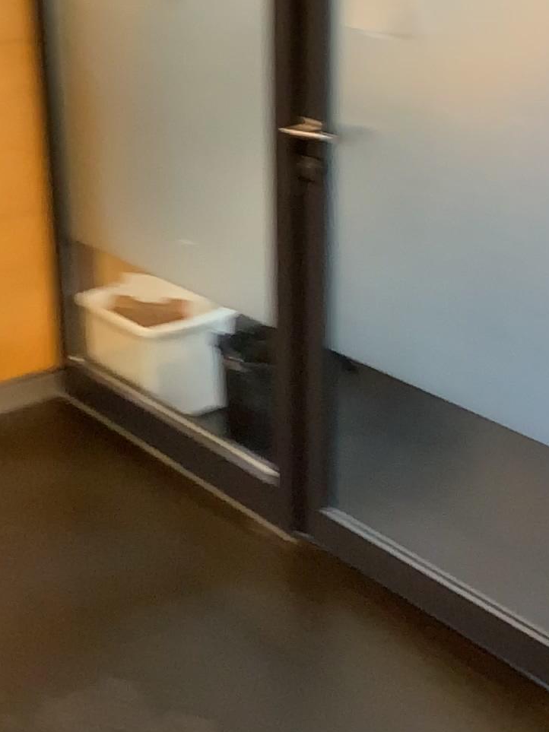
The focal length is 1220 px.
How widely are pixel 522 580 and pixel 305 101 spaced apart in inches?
46.0

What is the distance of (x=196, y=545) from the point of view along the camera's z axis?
2.97 meters

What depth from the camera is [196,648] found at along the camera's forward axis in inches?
102

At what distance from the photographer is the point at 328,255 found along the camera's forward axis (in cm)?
272

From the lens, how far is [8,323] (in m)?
3.60

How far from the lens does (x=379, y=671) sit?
99.3 inches

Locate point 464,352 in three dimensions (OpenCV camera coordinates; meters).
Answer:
(0.38, -0.03, 2.43)

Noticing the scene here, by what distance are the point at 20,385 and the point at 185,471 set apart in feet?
2.20

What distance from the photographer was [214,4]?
112 inches

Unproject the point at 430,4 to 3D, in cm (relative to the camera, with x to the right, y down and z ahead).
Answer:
(29, -68, 222)

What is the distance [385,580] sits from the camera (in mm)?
2788

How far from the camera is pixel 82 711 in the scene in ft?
7.94

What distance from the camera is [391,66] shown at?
7.73ft

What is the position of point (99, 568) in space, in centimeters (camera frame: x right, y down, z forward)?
(-40, 47, 289)

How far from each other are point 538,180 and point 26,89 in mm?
1728
